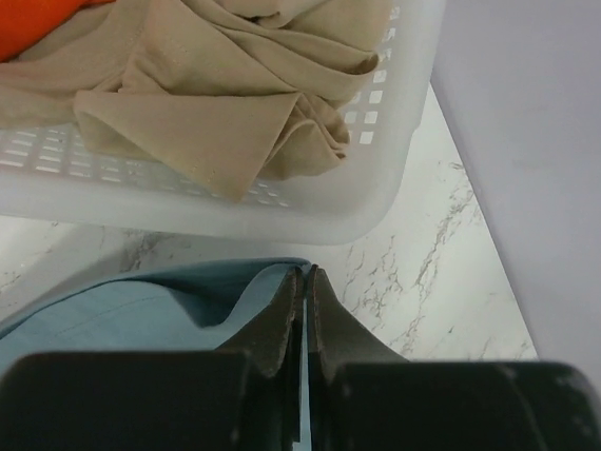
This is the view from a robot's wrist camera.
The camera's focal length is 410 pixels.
The estimated depth of the spot at pixel [519, 140] from the camera is 31.7 centimeters.
From the lens, the spot at pixel [594, 97] is about 25.3 centimeters away.
The depth of the spot at pixel [3, 299] is 22.3 centimeters.
The distance from the camera to the spot at pixel [360, 45] is 18.9 centimeters.
The estimated depth of the spot at pixel [569, 134] from the camera is 28.1 centimeters.
Of the spot at pixel [534, 210] and the spot at pixel [255, 131], the more distant from the viewpoint is the spot at pixel [534, 210].
From the spot at pixel [569, 134] to the spot at pixel [3, 299] it is 36.7 centimeters.
